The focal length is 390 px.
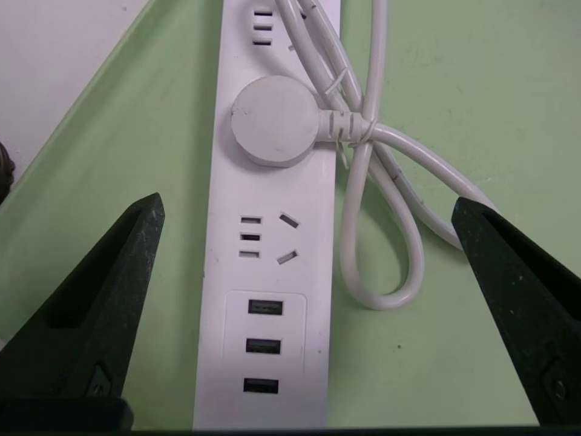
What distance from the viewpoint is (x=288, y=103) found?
0.451 feet

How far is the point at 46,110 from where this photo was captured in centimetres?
18.8

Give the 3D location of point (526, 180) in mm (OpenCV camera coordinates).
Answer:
(107, -17, 180)

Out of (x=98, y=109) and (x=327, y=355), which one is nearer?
(x=327, y=355)

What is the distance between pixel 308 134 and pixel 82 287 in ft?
0.28

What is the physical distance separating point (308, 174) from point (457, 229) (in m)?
0.06

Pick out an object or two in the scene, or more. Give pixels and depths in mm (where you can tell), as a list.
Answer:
- coiled cord [378,200]
- power strip [269,254]: 146 mm

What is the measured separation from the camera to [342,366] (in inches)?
6.70

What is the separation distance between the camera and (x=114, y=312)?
8.2 centimetres

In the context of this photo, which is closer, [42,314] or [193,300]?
[42,314]

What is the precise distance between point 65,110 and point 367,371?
188 millimetres

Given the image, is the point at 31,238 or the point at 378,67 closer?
the point at 378,67

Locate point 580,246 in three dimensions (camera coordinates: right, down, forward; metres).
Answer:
(0.129, 0.013, 0.176)

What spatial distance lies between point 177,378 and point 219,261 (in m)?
0.06

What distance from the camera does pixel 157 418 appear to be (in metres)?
0.17

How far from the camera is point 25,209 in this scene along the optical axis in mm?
174

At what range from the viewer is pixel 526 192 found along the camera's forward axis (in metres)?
0.18

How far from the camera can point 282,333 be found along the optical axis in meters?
0.14
